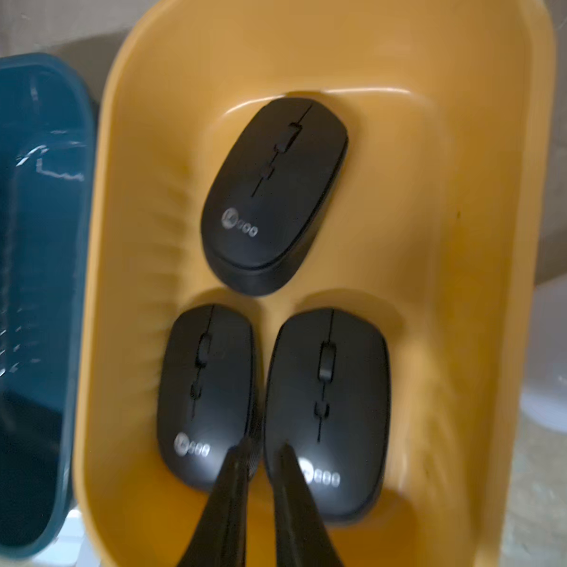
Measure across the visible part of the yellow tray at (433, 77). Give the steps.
Real size: about 16.4 cm
Edges: (88, 266), (530, 297)
Apparent size = sqrt((530 - 88)^2 + (297 - 266)^2) = 443 px
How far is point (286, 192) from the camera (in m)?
0.150
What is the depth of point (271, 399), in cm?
15.5
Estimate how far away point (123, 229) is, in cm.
16.1
